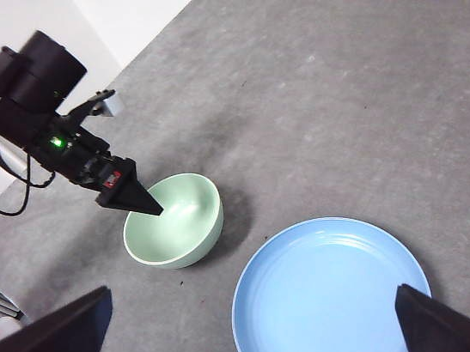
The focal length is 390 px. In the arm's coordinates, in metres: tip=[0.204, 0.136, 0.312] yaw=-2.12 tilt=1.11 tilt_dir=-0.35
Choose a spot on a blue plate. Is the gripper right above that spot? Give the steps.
Blue plate: pixel (318, 335)
Where the gripper would land: below the picture
Gap right in the picture ≈ -0.039 m
Gap up in the picture ≈ 0.096 m
Picture right, in the arm's axes = (cos(yaw), sin(yaw)) = (cos(-2.12), sin(-2.12)) = (-0.522, -0.853)
Picture up, in the arm's axes = (-sin(yaw), cos(yaw)) = (0.853, -0.522)
Move = gap right × picture right + gap up × picture up = -0.039 × (-0.522, -0.853) + 0.096 × (0.853, -0.522) = (0.102, -0.017) m
New position = tip + move = (0.204, 0.136) + (0.102, -0.017) = (0.306, 0.119) m
Distance to move = √(0.102² + (-0.017)²) = 0.103 m
Lined up (within 0.02 m)? 0.103 ≥ 0.02, so no
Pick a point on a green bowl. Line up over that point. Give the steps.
Green bowl: pixel (173, 239)
Where the gripper would land: below the picture
Gap right in the picture ≈ -0.218 m
Gap up in the picture ≈ 0.244 m
Picture right, in the arm's axes = (cos(yaw), sin(yaw)) = (cos(-2.12), sin(-2.12)) = (-0.522, -0.853)
Picture up, in the arm's axes = (-sin(yaw), cos(yaw)) = (0.853, -0.522)
Move = gap right × picture right + gap up × picture up = -0.218 × (-0.522, -0.853) + 0.244 × (0.853, -0.522) = (0.322, 0.059) m
New position = tip + move = (0.204, 0.136) + (0.322, 0.059) = (0.526, 0.195) m
Distance to move = √(0.322² + 0.059²) = 0.327 m
Already lined up (within 0.02 m)? 0.327 ≥ 0.02, so no
